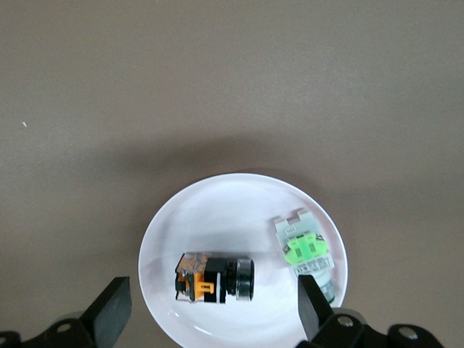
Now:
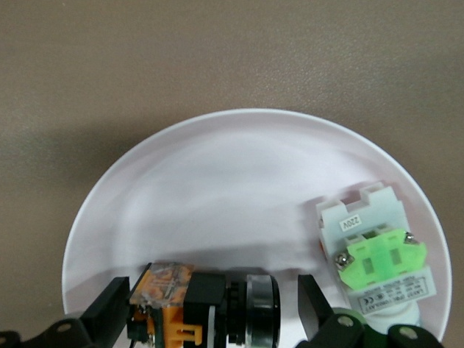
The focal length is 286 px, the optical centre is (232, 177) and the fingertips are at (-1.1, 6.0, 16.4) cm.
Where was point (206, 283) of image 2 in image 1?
[215, 262]
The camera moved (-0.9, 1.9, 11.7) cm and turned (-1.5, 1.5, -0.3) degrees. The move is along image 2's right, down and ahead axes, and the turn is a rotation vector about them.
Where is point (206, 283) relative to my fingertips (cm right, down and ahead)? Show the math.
Match in image 1: (215, 262)
Lens distortion: small
With the camera's turn undone = (215, 262) rotated by (1.5, -1.5, 0.3) degrees = (207, 254)
Shift in y = 254 - 283 = -29 px
Pixels from centre = 254 - 177 = 77 px
Depth = (focal length * move down - pixels from centre * move ahead) / shift = (286 * 1.9 - 77 * 11.7) / (-29) = (543.4 - 900.9) / (-29) = -357.5 / (-29) = 12.3 cm
Right of the camera = (x - centre x) * depth / focal length = (206 - 232) * 12.3 / 286 = -1.1 cm
Down from the camera = (y - centre y) * depth / focal length = (283 - 177) * 12.3 / 286 = 4.6 cm
Offset = (right, down, depth) - fingertips = (-1.1, 4.6, 12.3) - (-1.1, 6.0, 16.4) = (0.0, -1.4, -4.1) cm
Is that point where the fingertips would close? no
